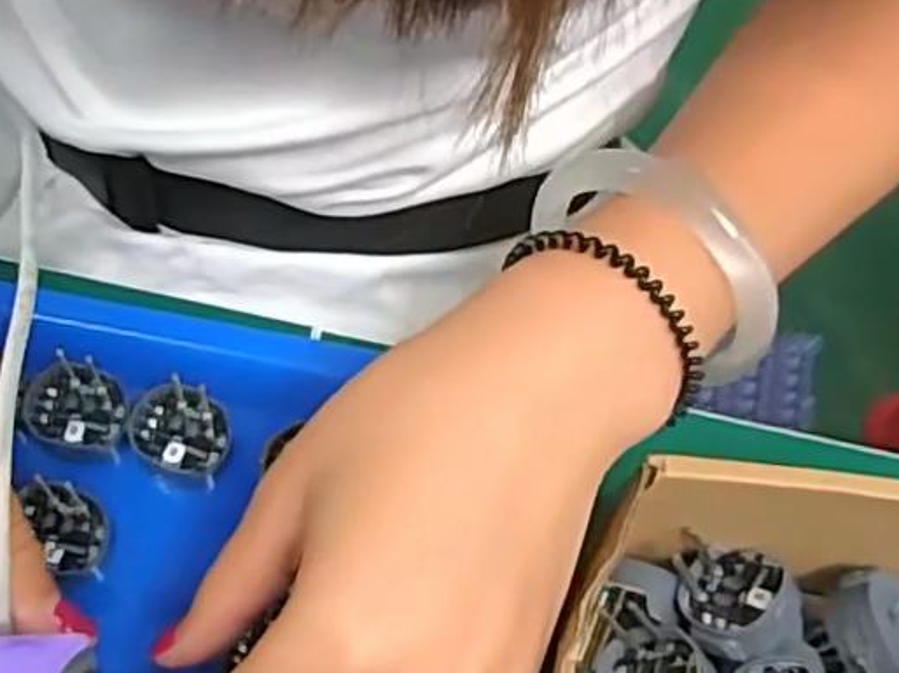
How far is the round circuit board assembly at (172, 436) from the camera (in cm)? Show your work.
Edges: (175, 377), (175, 478)
True size ≈ 2.9 cm
Size in the image = 478 - 377 = 101 px
Focal length ≈ 1010 px
Depth = focal length * true size / size in the image = 1010 * 2.9 / 101 = 29.0 cm
